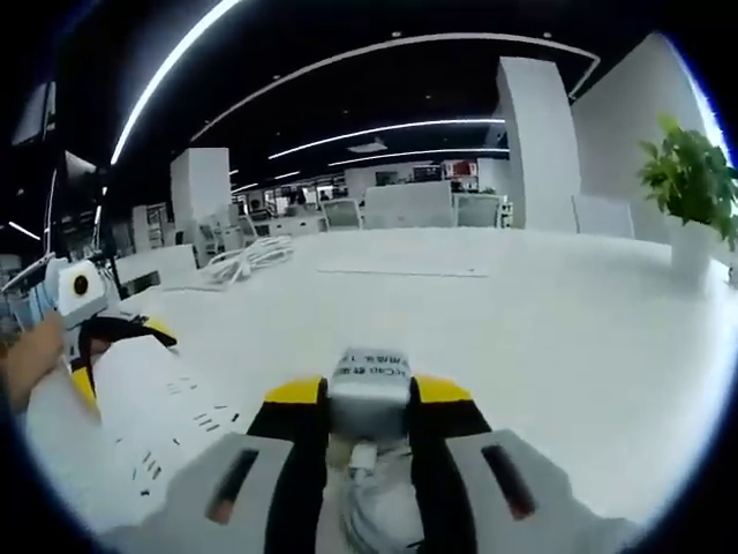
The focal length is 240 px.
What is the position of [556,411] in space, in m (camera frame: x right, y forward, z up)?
(0.113, 0.097, -0.082)

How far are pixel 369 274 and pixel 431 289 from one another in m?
0.127

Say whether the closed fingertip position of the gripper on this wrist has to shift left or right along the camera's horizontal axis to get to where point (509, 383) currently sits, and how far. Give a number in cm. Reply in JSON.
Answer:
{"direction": "right", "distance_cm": 8.3}

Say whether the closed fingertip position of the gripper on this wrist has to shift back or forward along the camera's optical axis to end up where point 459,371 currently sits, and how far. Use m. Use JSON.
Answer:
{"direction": "forward", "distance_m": 0.029}

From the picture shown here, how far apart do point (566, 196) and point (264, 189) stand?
5.353 meters

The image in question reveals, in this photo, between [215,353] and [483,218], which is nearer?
[215,353]

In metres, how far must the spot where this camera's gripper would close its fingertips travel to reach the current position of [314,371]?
0.072

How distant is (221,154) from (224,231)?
156.1cm

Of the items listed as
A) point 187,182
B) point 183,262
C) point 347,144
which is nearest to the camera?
point 183,262

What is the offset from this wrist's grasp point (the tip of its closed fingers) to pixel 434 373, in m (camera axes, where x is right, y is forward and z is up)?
(0.035, 0.031, -0.014)

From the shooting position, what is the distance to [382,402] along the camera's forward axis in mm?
88

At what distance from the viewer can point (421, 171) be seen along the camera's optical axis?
456.1 centimetres

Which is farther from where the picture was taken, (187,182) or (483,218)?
(187,182)

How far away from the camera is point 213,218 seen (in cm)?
299.6

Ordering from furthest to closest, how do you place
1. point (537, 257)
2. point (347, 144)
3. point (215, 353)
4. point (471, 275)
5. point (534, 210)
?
point (347, 144)
point (534, 210)
point (537, 257)
point (471, 275)
point (215, 353)

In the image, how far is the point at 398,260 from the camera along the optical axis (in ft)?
1.579

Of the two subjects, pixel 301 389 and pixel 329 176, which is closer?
pixel 301 389

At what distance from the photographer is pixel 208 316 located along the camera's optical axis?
28.3 centimetres

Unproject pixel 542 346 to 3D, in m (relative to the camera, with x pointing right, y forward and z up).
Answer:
(0.146, 0.160, -0.059)

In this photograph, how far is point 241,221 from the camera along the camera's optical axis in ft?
9.951

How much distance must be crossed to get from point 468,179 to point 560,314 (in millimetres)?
5025

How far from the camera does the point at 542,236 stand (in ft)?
2.167

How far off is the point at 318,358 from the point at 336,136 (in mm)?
4941

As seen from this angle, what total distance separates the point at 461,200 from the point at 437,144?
3020 millimetres

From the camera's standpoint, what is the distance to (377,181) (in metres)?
4.697

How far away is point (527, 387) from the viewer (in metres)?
0.124

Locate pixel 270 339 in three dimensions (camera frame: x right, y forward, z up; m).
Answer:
(-0.097, 0.222, -0.063)
